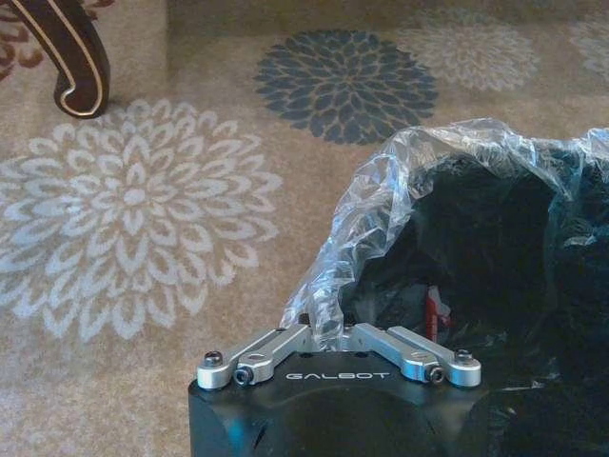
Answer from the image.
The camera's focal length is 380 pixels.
Query: Estimate the depth separation of point column 208, row 122 relative to point column 81, row 241.
Result: 14.6 centimetres
Query: If I'm looking through this camera, how far away is point column 123, row 30?
Result: 80.3 centimetres
Query: Give me the range from the camera to point column 103, row 337.
Result: 46.8 centimetres
Query: Point column 304, row 100 farther than point column 59, row 260 by?
Result: 21.7 centimetres
Query: Camera-to-point column 88, row 201 range?
Result: 57.1 centimetres
Query: How far is point column 208, row 122 from point column 123, row 30?
Result: 34.4 centimetres
